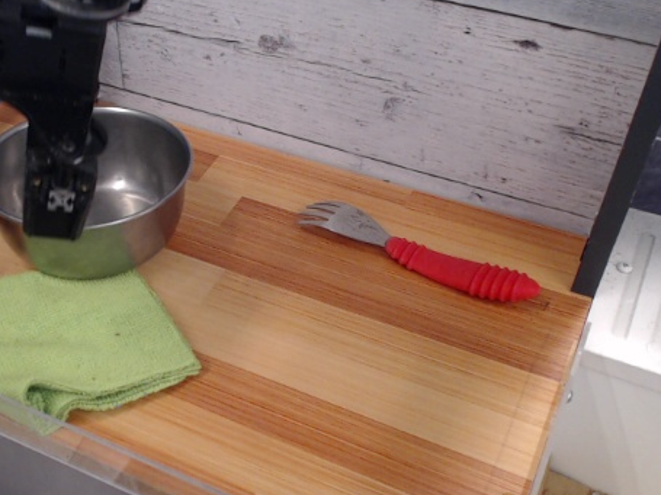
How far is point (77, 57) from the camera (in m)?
0.351
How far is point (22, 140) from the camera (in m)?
0.430
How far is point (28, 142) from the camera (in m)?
0.432
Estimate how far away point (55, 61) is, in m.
0.351
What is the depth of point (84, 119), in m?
0.359
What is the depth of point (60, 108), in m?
0.360
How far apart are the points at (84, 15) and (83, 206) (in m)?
0.081
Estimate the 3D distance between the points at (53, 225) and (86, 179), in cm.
3.9
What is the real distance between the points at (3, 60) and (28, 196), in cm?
5.5
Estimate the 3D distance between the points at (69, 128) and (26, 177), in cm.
2.7
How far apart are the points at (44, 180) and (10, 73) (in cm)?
4.4
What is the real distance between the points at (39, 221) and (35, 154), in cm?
4.0
